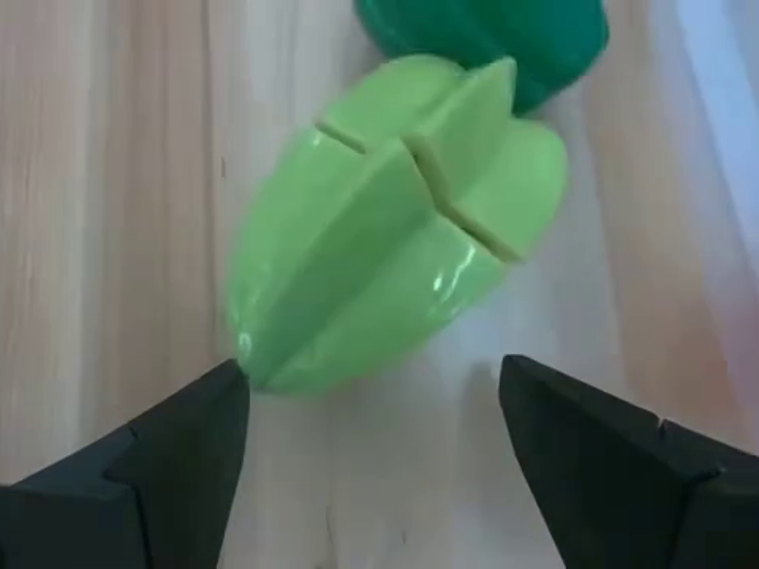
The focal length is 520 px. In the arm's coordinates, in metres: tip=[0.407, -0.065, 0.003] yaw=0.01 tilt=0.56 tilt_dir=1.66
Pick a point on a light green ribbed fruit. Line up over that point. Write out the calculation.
Light green ribbed fruit: pixel (397, 222)
Going straight down, the gripper lands at: (378, 373)
Offset right in the picture ≈ 0.003 m
Offset up in the picture ≈ 0.026 m
Picture right, in the arm's axes = (cos(yaw), sin(yaw)) = (cos(0.01), sin(0.01)) = (1.000, 0.010)
Picture up, in the arm's axes = (-sin(yaw), cos(yaw)) = (-0.010, 1.000)
Move = offset right × picture right + offset up × picture up = 0.003 × (1.000, 0.010) + 0.026 × (-0.010, 1.000) = (0.003, 0.026) m
Target = tip + move = (0.407, -0.065) + (0.003, 0.026) = (0.410, -0.039) m
Distance to move = √(0.003² + 0.026²) = 0.026 m
Lined up before the move (within 0.02 m)? 0.026 ≥ 0.02, so no
